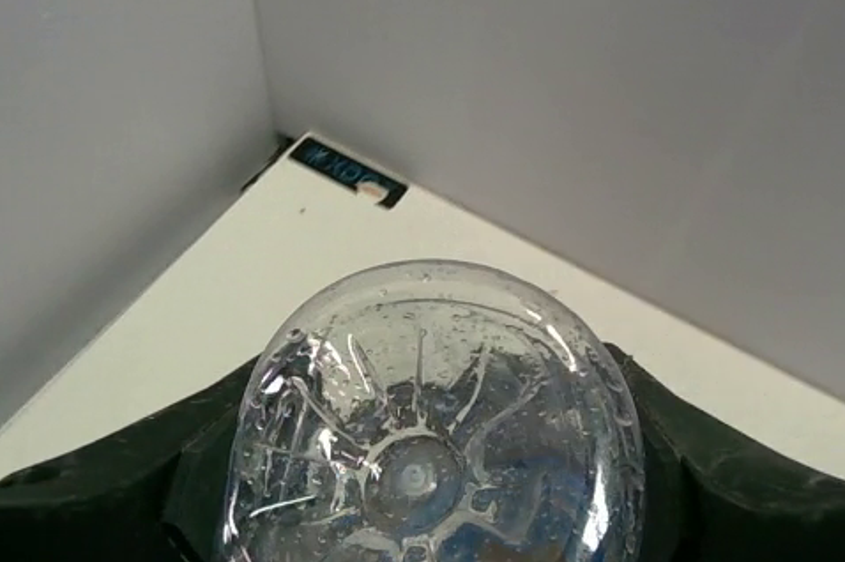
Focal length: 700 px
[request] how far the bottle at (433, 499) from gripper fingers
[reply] 4.1 cm
